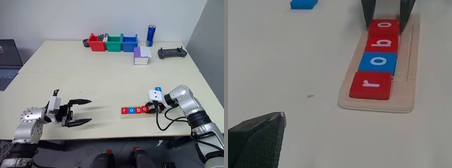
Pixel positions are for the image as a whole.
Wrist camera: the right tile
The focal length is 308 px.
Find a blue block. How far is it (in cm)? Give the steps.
Position in the image: (303, 0)
Endpoints: (290, 2), (317, 2)
Apparent size = 317 − 290 = 27 px
Real size ≈ 3.8 cm
Distance from the camera = focal length × real size ÷ apparent size = 308 × 3.8 ÷ 27 = 43.3 cm
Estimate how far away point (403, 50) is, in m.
0.315
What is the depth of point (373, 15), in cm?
39.1
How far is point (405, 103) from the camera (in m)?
0.243
